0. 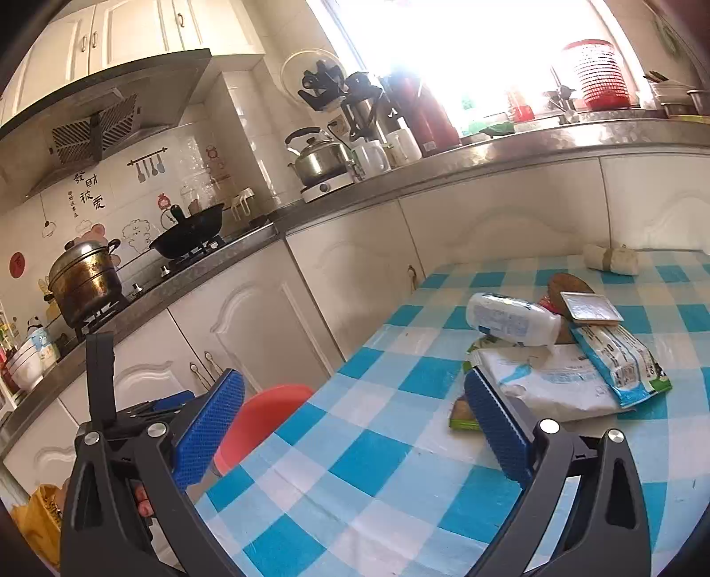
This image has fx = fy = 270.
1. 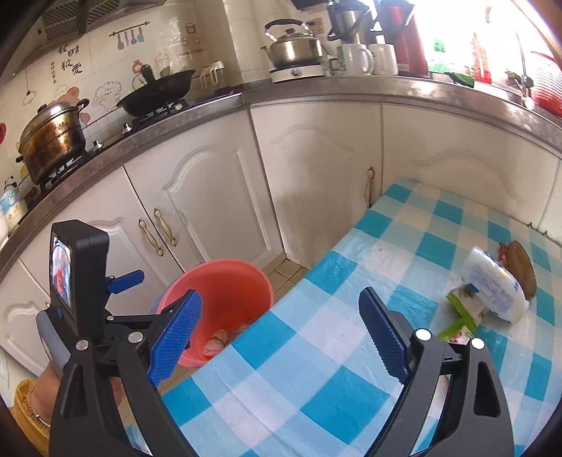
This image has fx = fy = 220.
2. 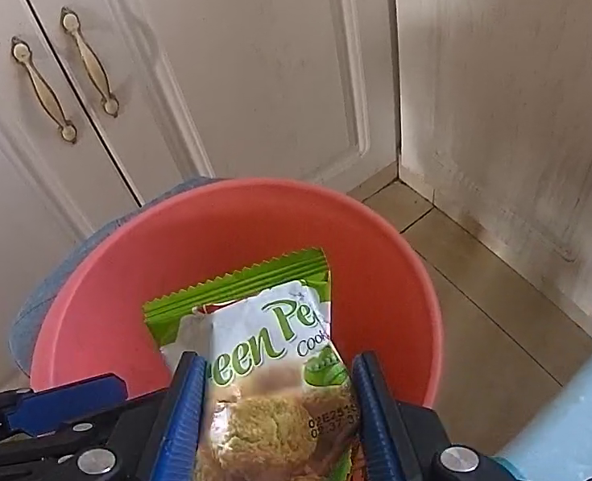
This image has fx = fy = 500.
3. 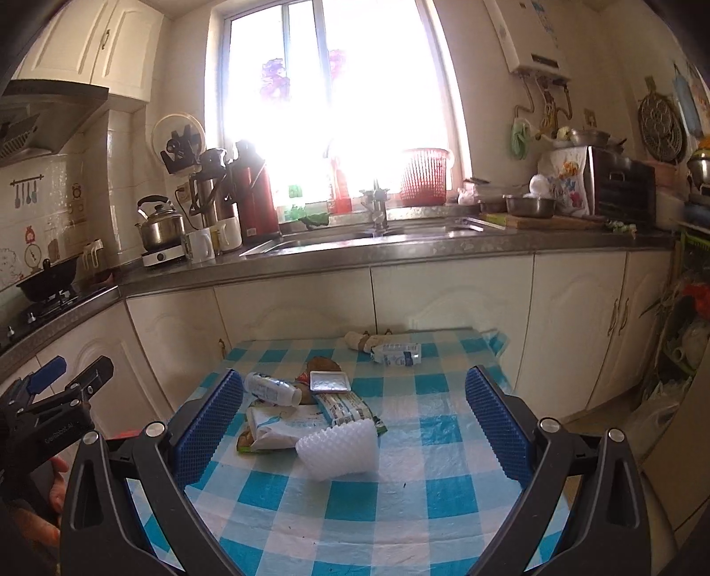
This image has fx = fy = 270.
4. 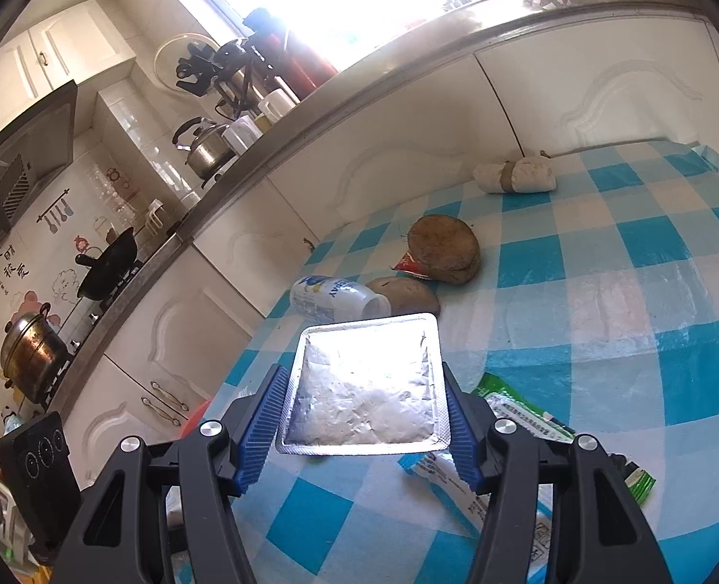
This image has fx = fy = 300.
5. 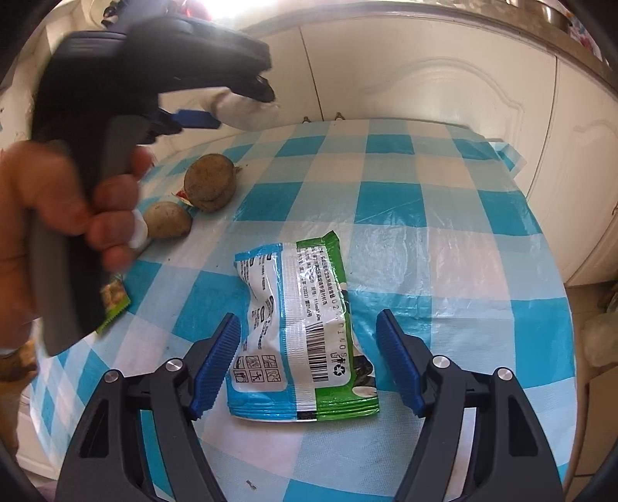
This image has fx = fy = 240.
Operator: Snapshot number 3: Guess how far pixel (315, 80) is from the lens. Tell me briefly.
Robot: Depth: 99.5cm.
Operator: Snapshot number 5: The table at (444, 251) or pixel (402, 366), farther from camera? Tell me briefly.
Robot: The table at (444, 251) sits farther back.
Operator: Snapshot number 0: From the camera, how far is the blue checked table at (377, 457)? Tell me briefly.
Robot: That's 20.4cm.
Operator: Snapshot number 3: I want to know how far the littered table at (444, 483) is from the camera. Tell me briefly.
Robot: The depth is 25.0cm.
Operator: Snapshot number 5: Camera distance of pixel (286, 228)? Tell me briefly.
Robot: It's roughly 18.9cm from the lens.
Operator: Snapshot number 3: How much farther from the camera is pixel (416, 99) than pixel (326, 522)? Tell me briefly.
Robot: 77.8cm, approximately.
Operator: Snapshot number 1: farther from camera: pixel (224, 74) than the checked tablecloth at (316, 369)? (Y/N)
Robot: Y
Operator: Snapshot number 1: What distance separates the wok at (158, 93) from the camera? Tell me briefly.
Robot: Depth: 50.3cm.
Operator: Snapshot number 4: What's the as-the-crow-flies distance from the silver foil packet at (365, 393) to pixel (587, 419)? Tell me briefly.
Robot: About 11.5cm apart.
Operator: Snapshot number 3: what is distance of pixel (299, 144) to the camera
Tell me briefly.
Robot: 110.7cm or so.
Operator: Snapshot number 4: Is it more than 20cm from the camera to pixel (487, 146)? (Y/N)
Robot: Y
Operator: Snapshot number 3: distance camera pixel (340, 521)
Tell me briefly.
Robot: Roughly 21.8cm.
